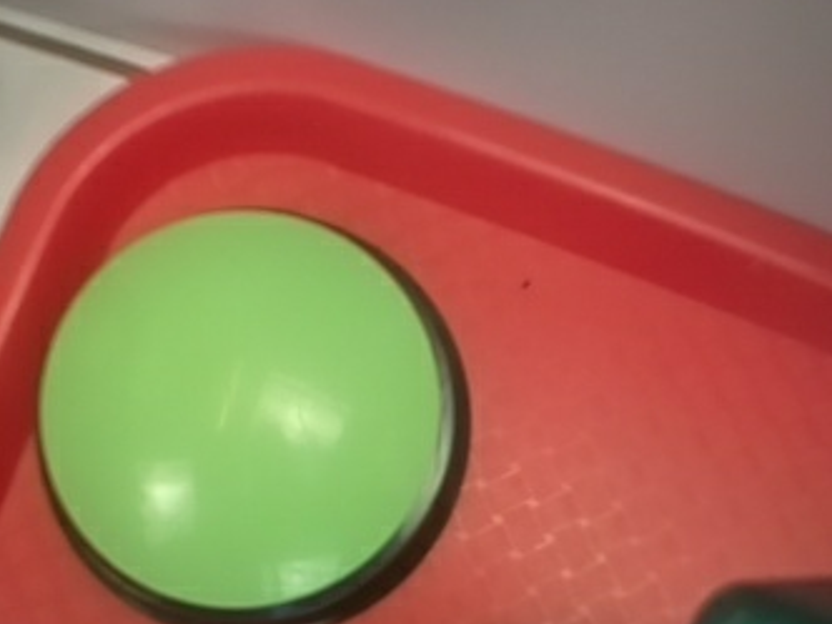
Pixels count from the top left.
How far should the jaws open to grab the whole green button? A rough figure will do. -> roughly 7 centimeters
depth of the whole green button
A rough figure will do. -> 14 centimeters or so.
